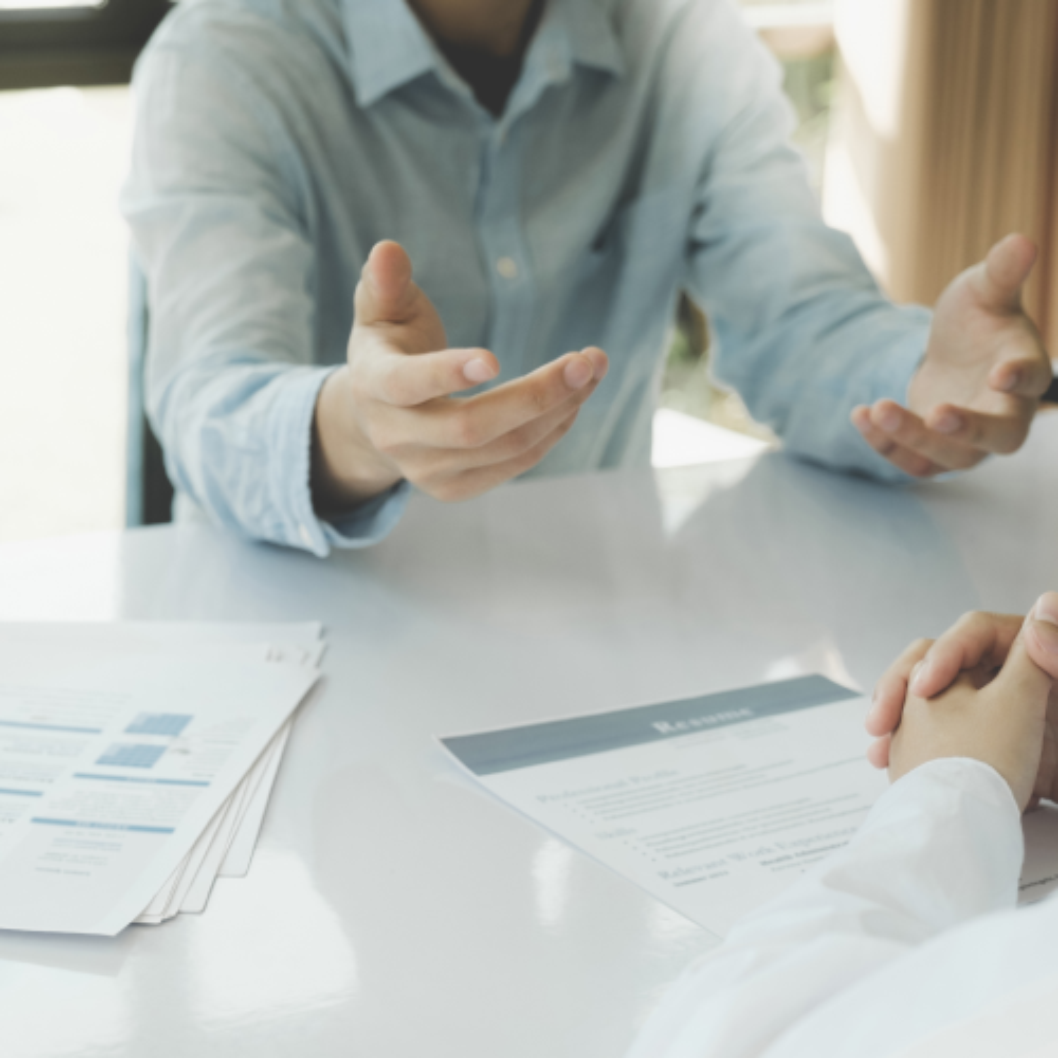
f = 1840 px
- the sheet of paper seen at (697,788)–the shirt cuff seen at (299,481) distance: 15 inches
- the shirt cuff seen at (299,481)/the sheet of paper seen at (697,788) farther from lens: the shirt cuff
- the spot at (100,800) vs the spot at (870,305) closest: the spot at (100,800)
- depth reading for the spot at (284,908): 33 inches
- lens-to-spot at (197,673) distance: 40 inches
